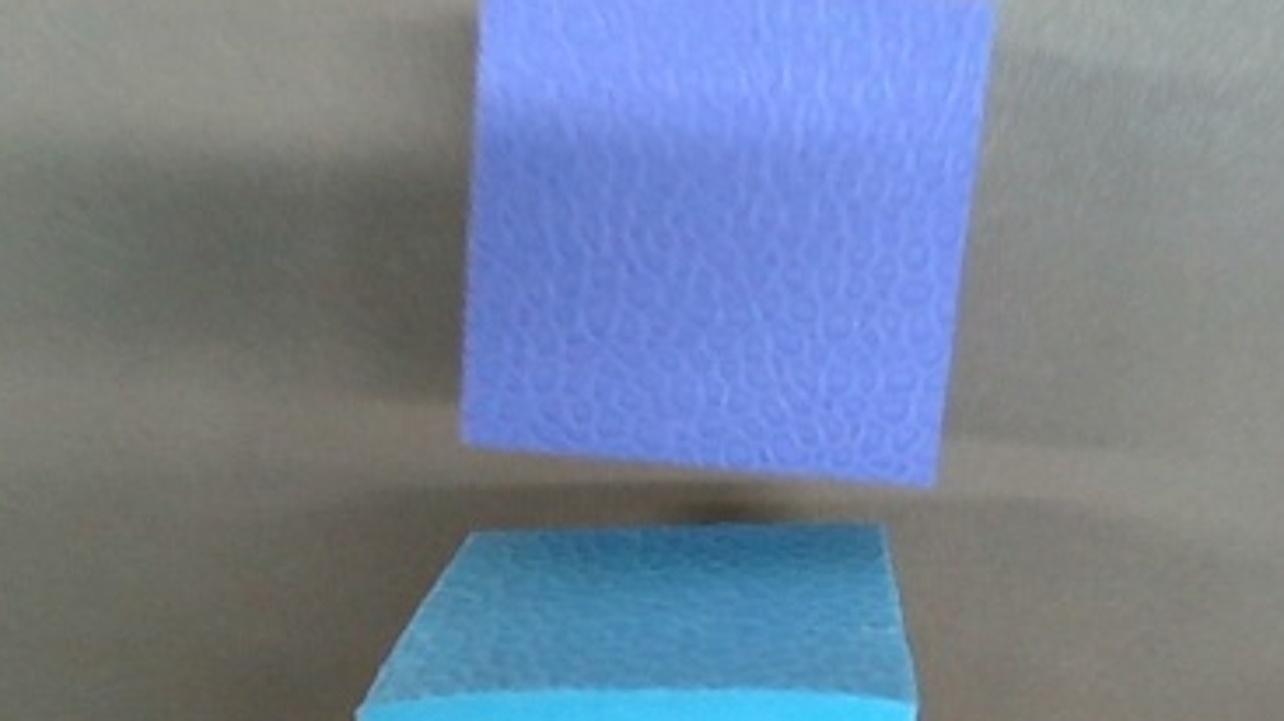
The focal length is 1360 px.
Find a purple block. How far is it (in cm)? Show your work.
Location: (725, 225)
Opposite edges: (471, 197), (963, 243)
Size in pixels = √((963 - 471)² + (243 - 197)²) = 494 px
True size ≈ 5.7 cm
Distance from the camera = focal length · true size / size in pixels = 1360 · 5.7 / 494 = 15.7 cm
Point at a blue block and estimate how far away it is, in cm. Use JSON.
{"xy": [645, 708], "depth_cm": 14.7}
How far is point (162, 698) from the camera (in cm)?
23.7
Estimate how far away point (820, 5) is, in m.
0.15
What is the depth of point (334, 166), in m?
0.21
